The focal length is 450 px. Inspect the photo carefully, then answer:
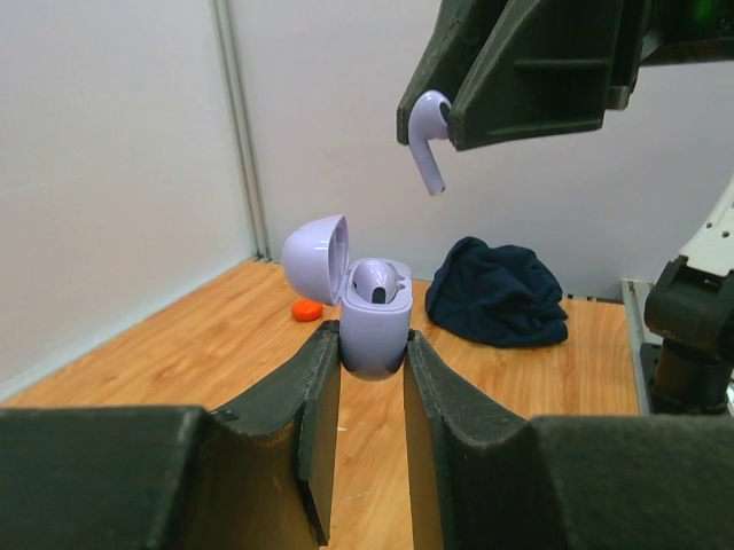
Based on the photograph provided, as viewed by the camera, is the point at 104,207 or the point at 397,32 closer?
the point at 104,207

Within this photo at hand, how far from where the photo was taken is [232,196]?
0.93 meters

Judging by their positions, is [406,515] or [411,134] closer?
[411,134]

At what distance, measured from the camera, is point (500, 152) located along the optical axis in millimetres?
746

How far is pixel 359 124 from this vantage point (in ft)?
2.70

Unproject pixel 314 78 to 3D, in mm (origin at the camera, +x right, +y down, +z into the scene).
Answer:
(-109, -370, 822)

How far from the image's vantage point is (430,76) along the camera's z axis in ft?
0.50

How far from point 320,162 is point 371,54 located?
0.22 metres

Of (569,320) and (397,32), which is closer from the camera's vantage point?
(569,320)

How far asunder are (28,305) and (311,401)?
2.231 ft

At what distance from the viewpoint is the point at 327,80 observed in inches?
32.03

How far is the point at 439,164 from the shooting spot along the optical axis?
2.610 ft

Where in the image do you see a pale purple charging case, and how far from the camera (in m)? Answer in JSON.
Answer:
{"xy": [376, 332], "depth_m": 0.120}

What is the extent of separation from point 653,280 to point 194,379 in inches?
28.28

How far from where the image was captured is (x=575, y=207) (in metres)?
0.73

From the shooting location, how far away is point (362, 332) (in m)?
0.12

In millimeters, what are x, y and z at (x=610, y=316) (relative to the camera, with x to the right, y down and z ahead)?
(342, 55, 642)
